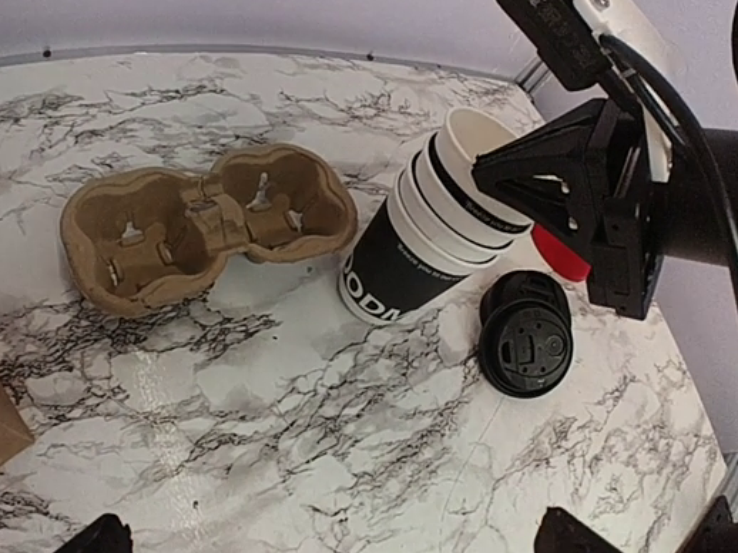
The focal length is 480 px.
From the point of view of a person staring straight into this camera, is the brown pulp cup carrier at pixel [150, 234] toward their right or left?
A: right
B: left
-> A
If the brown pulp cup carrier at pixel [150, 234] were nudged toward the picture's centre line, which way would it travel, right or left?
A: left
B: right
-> B
